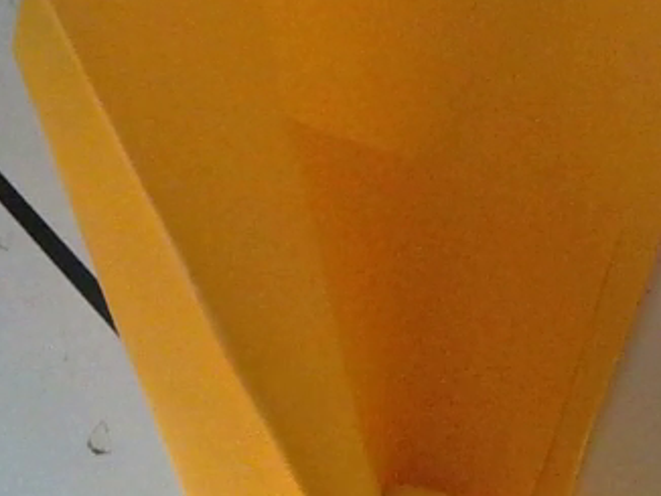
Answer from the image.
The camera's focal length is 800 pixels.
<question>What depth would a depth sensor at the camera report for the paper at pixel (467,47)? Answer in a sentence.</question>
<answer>The z-distance from the camera to the paper at pixel (467,47) is 86 mm.</answer>
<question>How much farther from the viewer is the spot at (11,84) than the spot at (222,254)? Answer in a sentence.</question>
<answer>The additional distance from the camera to the spot at (11,84), beyond the spot at (222,254), is 27 mm.</answer>
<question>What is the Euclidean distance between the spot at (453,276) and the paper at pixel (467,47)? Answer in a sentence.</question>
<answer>The actual distance between the spot at (453,276) and the paper at pixel (467,47) is close to 25 mm.</answer>
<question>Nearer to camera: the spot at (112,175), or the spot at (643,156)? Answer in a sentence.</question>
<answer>The nearer to the camera, of the spot at (112,175) and the spot at (643,156), is the spot at (643,156).</answer>
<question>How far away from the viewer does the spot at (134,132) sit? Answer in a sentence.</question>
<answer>The camera is separated from the spot at (134,132) by 101 mm.</answer>
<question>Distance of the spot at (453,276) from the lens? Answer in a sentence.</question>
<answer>Judging by eye, the spot at (453,276) is 89 mm from the camera.</answer>
